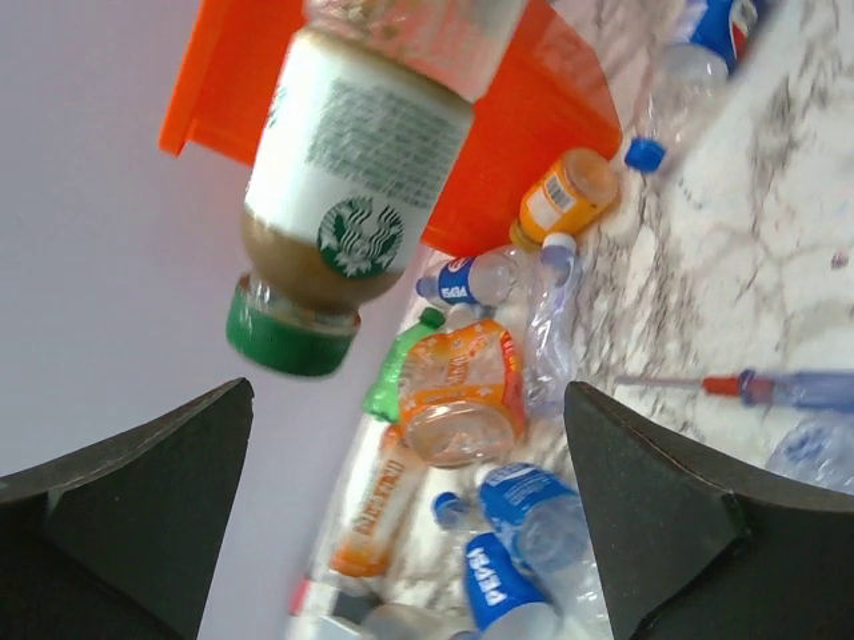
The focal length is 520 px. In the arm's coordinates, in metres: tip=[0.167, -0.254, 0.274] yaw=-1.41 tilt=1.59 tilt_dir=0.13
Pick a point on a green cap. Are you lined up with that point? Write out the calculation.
Green cap: at (286, 347)
Going straight down, the gripper lands at: (833, 564)
Offset right in the picture ~ -0.017 m
Offset up in the picture ~ 0.013 m
Picture right, in the arm's axes = (cos(yaw), sin(yaw)) = (cos(-1.41), sin(-1.41)) = (0.160, -0.987)
Picture up, in the arm's axes = (-sin(yaw), cos(yaw)) = (0.987, 0.160)
Move = offset right * picture right + offset up * picture up = -0.017 * (0.160, -0.987) + 0.013 * (0.987, 0.160) = (0.010, 0.019) m
Target = tip + move = (0.167, -0.254) + (0.010, 0.019) = (0.177, -0.235) m
Distance to move = sqrt(0.010**2 + 0.019**2) = 0.021 m
Lined up (within 0.02 m)? 0.021 >= 0.02, so no
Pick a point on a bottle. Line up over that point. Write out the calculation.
Bottle: at (366, 130)
Going straight down, the gripper lands at: (833, 564)
Offset right in the picture ~ 0.044 m (measured parallel to the ground, though from here the point appears left of the landing spot)
Offset up in the picture ~ 0.035 m
Picture right, in the arm's axes = (cos(yaw), sin(yaw)) = (cos(-1.41), sin(-1.41)) = (0.160, -0.987)
Picture up, in the arm's axes = (-sin(yaw), cos(yaw)) = (0.987, 0.160)
Move = offset right * picture right + offset up * picture up = 0.044 * (0.160, -0.987) + 0.035 * (0.987, 0.160) = (0.042, -0.038) m
Target = tip + move = (0.167, -0.254) + (0.042, -0.038) = (0.209, -0.292) m
Distance to move = sqrt(0.042**2 + (-0.038)**2) = 0.057 m
Lined up to begin with (within 0.02 m)? 0.057 >= 0.02, so no
